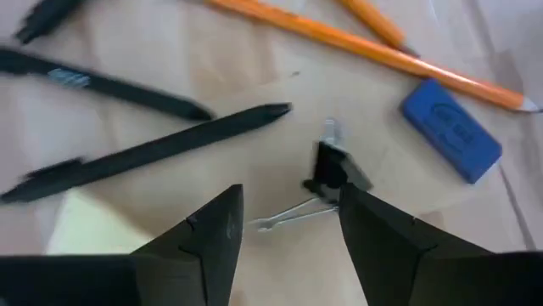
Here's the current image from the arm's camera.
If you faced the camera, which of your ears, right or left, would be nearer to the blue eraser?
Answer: left
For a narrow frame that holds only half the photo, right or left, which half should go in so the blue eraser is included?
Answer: right
